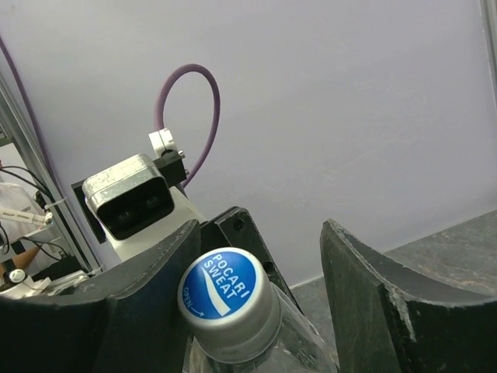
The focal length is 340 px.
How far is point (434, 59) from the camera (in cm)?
73.5
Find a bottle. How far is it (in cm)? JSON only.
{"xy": [255, 334], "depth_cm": 9.8}
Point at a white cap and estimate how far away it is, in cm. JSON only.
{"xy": [227, 301], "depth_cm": 9.8}
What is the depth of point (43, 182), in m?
0.688
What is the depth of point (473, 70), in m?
0.750
